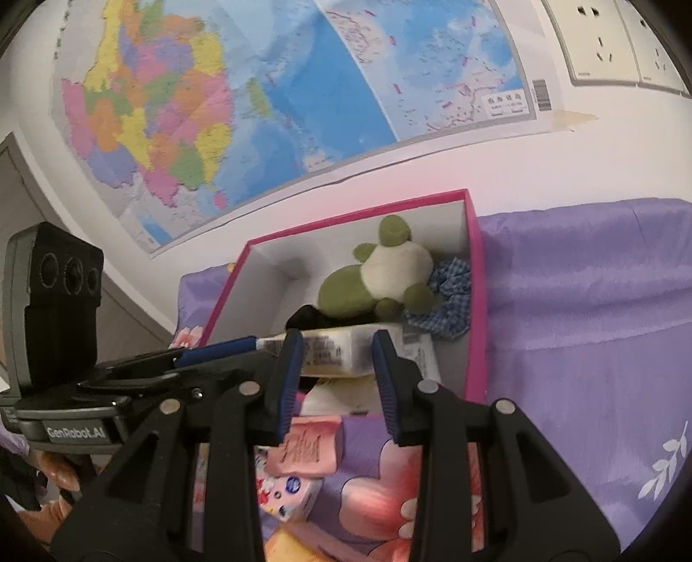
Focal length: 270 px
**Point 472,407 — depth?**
I'd estimate 2.7 inches.

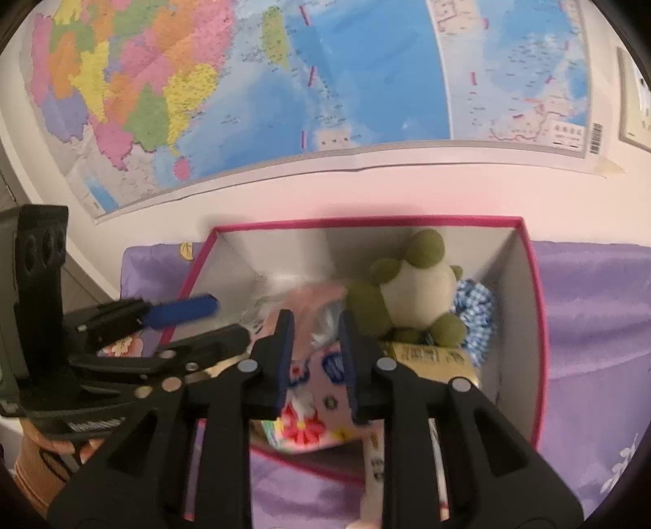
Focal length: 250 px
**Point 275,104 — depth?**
I'd estimate 6.7 inches.

